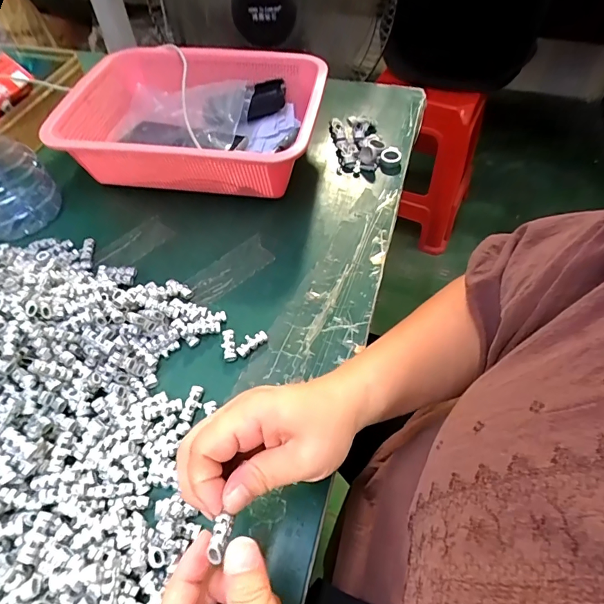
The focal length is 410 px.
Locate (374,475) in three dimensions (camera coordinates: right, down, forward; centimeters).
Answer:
(6.6, 16.0, 37.7)

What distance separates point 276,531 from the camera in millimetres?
293

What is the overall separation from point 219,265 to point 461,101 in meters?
0.974

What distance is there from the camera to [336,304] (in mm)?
402

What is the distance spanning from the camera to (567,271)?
221 millimetres

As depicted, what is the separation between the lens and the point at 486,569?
182 millimetres

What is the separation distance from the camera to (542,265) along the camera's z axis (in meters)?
0.281

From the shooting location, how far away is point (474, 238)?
137.5 cm

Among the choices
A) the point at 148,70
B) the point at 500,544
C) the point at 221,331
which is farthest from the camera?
the point at 148,70

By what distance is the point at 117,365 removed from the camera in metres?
0.348

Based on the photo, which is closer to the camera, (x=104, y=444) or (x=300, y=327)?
(x=104, y=444)

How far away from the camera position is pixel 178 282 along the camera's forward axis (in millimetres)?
412

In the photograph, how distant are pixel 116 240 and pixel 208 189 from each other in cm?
12.0

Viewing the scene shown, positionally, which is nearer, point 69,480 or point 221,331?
point 69,480

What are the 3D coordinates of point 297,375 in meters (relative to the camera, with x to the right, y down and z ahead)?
(-0.004, 0.065, 0.359)

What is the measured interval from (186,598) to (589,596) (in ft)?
0.567

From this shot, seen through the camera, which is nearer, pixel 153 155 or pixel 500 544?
pixel 500 544

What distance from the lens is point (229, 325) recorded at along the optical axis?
389mm

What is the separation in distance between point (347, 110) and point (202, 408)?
0.479 metres

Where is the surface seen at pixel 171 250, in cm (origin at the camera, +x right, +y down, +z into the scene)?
(-14.6, -5.7, 45.6)

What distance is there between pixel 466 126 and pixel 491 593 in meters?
1.084

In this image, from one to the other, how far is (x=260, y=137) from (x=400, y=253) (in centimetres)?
90.6

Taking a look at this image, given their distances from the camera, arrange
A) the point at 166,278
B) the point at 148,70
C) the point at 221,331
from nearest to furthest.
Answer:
the point at 221,331
the point at 166,278
the point at 148,70
